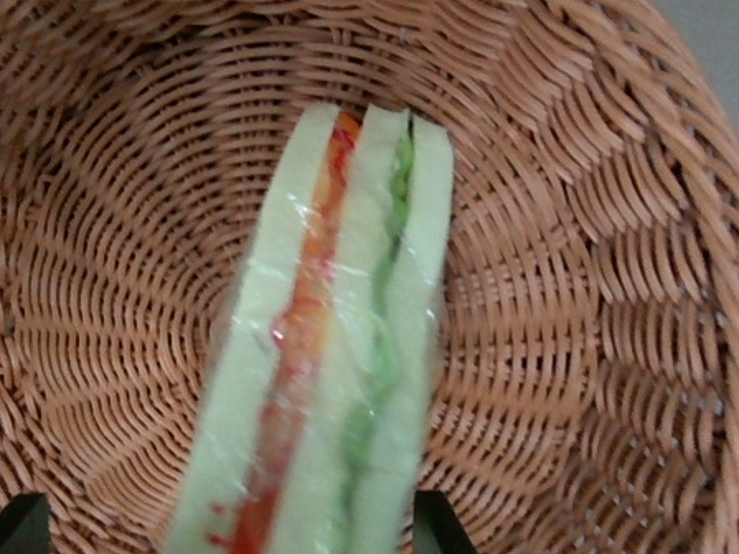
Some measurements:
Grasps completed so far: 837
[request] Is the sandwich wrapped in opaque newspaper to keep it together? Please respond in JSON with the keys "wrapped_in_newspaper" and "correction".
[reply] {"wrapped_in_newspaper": false, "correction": "The sandwich is in clear, transparent wrapping, not newspaper."}
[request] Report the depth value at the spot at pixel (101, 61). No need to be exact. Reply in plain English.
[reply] Close to 8 inches.
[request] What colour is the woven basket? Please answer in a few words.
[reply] Light brown or tan.
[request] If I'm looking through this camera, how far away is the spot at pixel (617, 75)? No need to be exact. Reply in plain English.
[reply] Somewhere near 6 inches.
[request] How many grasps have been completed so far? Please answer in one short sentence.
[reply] So far, 837 grasps have been completed.
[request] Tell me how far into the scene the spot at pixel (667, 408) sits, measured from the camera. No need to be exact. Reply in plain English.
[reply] The spot at pixel (667, 408) sits about 7 inches away.
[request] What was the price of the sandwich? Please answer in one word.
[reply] Unknown
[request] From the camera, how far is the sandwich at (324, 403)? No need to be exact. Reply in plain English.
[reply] 6 inches, roughly.
